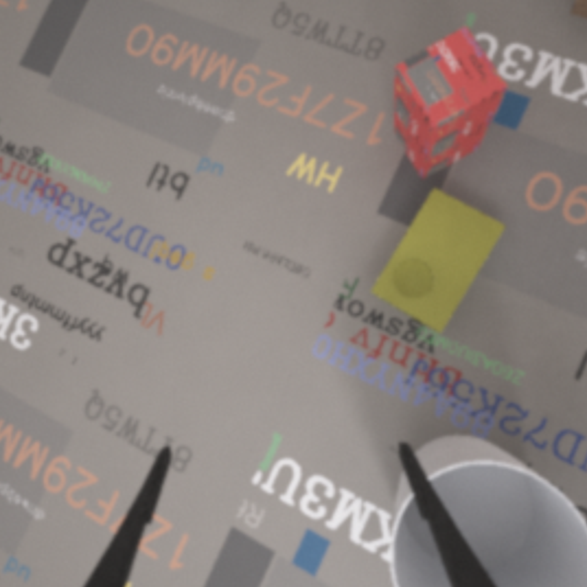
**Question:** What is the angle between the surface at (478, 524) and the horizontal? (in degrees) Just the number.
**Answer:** 0

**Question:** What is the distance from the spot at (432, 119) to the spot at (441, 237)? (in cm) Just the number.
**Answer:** 10.0

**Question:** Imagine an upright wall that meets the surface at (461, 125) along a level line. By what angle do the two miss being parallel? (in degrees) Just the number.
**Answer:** 0

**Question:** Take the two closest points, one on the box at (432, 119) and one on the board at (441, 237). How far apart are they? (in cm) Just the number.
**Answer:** 1.3

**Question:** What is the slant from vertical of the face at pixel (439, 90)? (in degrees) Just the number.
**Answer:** 90

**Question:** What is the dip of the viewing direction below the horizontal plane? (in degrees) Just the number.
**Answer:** 79

